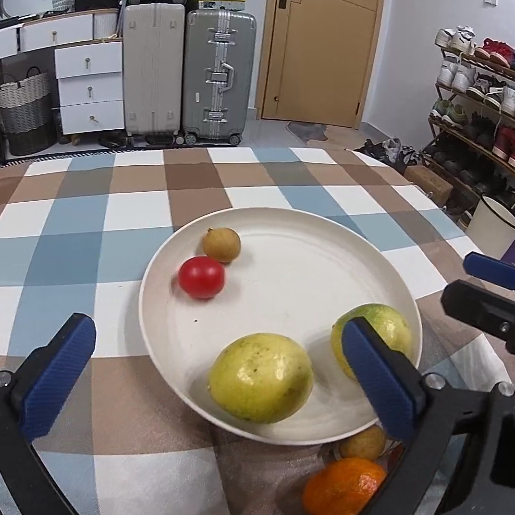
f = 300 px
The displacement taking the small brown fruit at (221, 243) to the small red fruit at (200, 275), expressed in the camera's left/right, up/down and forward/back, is 1 inch left, 1 inch down and 1 inch back.
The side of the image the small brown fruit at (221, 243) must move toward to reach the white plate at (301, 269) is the right.
